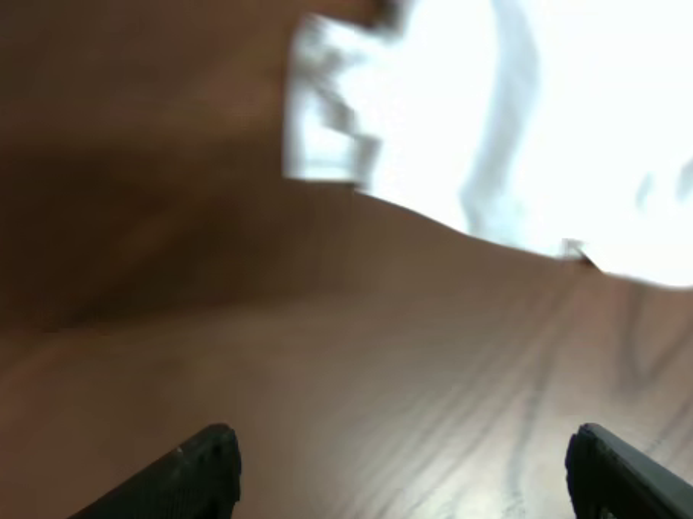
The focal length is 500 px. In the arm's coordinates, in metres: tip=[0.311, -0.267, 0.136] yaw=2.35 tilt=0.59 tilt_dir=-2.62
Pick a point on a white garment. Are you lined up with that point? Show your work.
White garment: at (625, 132)
Spot straight below the gripper: (353, 380)
Offset right in the image: about 0.143 m
Offset up in the image: about 0.132 m
Image right, in the arm's axes = (cos(yaw), sin(yaw)) = (cos(2.35), sin(2.35)) = (-0.703, 0.711)
Image up, in the arm's axes = (-sin(yaw), cos(yaw)) = (-0.711, -0.703)
Move = offset right * image right + offset up * image up = 0.143 * (-0.703, 0.711) + 0.132 * (-0.711, -0.703) = (-0.194, 0.009) m
New position = tip + move = (0.311, -0.267) + (-0.194, 0.009) = (0.117, -0.258) m
Distance to move = sqrt((-0.194)^2 + 0.009^2) = 0.194 m
Lined up (within 0.02 m)? 0.194 >= 0.02, so no
